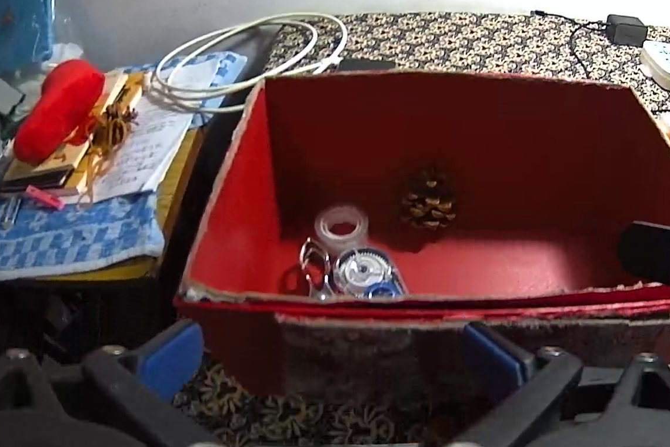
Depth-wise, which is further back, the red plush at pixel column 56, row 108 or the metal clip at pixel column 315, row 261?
the red plush
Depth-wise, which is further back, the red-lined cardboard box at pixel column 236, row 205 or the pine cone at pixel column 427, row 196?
the pine cone
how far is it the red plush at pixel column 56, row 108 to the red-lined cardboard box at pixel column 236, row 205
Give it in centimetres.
35.6cm
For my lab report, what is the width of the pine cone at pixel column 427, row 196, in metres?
0.041m
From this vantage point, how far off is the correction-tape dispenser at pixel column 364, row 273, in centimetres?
31.4cm
